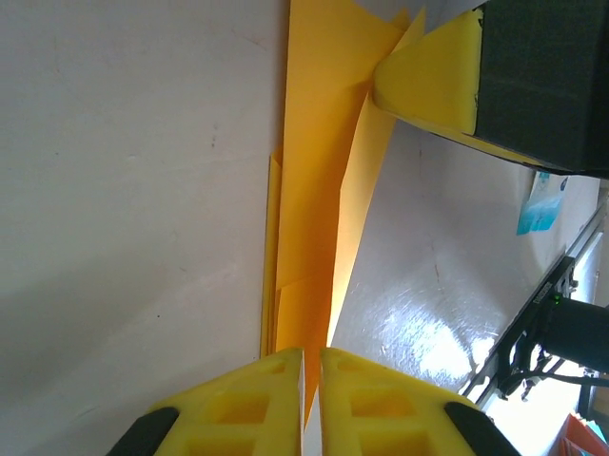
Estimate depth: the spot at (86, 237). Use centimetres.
About 9.3 cm.
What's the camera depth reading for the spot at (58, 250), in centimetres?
About 8.9 cm.
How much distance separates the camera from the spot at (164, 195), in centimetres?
About 10.5 cm.
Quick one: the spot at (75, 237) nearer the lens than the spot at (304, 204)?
Yes.
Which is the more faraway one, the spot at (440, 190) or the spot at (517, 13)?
The spot at (440, 190).
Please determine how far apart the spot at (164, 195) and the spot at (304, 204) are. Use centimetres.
About 5.3 cm.
